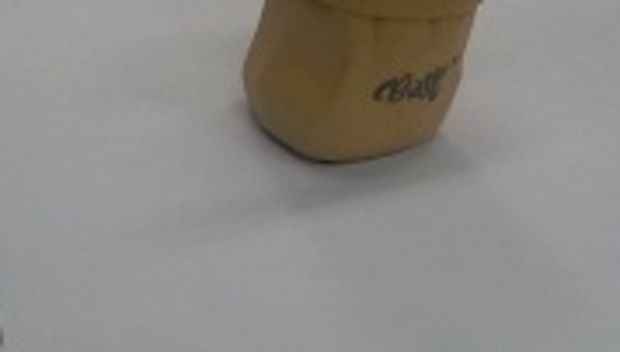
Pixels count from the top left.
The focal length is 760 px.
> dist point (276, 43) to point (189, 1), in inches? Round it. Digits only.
5
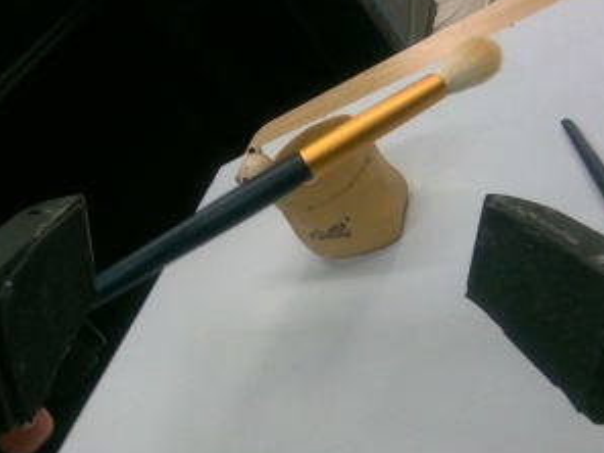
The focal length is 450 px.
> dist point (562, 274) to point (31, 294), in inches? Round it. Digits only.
3
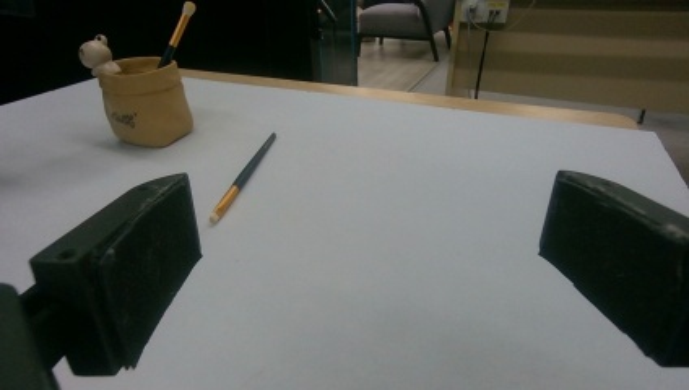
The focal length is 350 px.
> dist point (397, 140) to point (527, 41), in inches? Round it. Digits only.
51
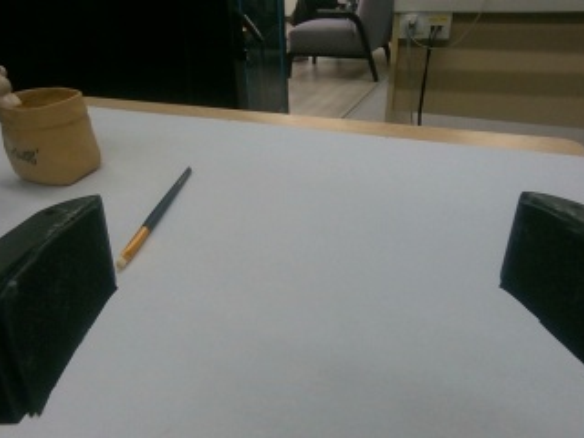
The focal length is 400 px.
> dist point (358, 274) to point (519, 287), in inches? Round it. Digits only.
6
